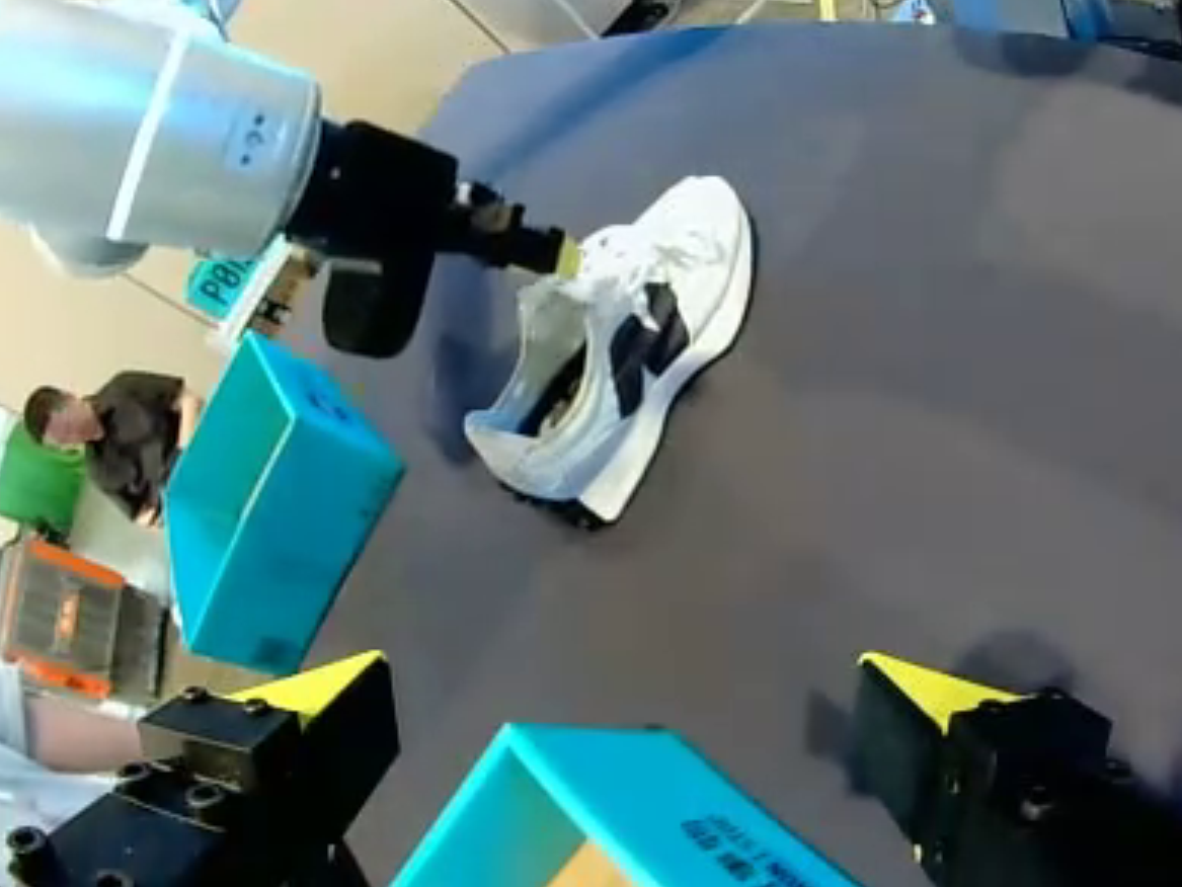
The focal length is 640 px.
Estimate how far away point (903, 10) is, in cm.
108.2
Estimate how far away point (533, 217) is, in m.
0.716
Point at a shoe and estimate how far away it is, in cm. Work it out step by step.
Position in the image: (615, 338)
Endpoints: (538, 283), (688, 381)
Size in the image = sqrt((688 - 538)^2 + (381 - 283)^2) = 179 px
Physical size ≈ 12.6 cm
Distance = focal length * physical size / size in the image = 640 * 12.6 / 179 = 45.1 cm
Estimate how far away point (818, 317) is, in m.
0.439
